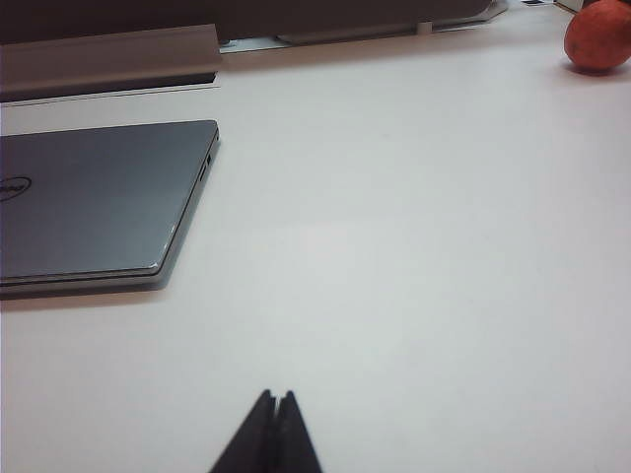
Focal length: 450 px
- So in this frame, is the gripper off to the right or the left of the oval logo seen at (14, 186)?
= right
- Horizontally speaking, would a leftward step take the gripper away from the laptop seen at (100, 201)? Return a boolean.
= False
